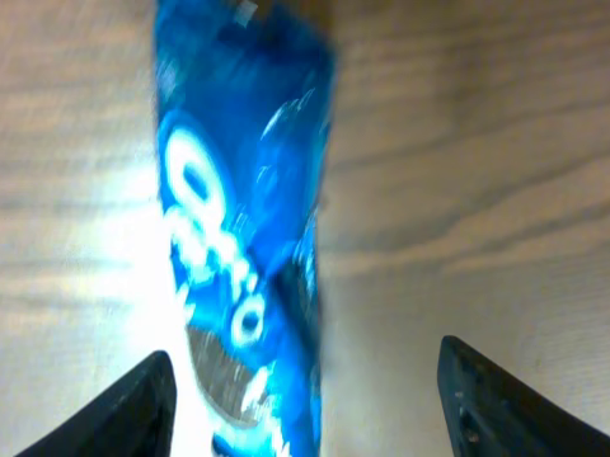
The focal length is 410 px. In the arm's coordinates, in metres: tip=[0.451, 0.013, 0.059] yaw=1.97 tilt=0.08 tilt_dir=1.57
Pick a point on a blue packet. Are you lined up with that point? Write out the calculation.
Blue packet: at (244, 70)
Going straight down, the gripper lands at: (284, 280)
Offset right in the image: about -0.010 m
Offset up in the image: about 0.062 m
Image right, in the arm's axes = (cos(yaw), sin(yaw)) = (cos(1.97), sin(1.97)) = (-0.389, 0.921)
Image up, in the arm's axes = (-sin(yaw), cos(yaw)) = (-0.921, -0.389)
Move = offset right * image right + offset up * image up = -0.010 * (-0.389, 0.921) + 0.062 * (-0.921, -0.389) = (-0.053, -0.033) m
Target = tip + move = (0.451, 0.013) + (-0.053, -0.033) = (0.398, -0.020) m
Distance to move = sqrt((-0.053)^2 + (-0.033)^2) = 0.062 m
Lined up (within 0.02 m)? 0.062 >= 0.02, so no
